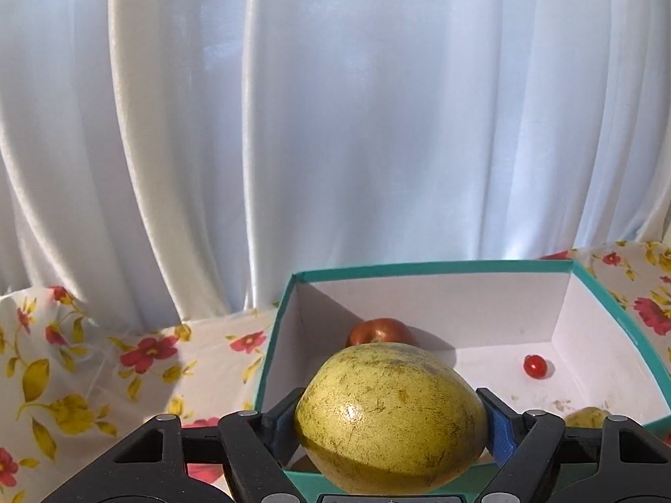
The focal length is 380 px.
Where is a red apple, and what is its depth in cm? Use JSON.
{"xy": [382, 330], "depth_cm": 34.2}
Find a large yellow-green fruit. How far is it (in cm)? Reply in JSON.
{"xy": [389, 419], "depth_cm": 9.9}
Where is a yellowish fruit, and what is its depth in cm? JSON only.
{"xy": [586, 416], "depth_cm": 25.6}
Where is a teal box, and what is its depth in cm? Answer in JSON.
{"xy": [659, 374], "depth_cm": 22.4}
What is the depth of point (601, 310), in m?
0.311
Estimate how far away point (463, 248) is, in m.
0.523
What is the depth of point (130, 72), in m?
0.234
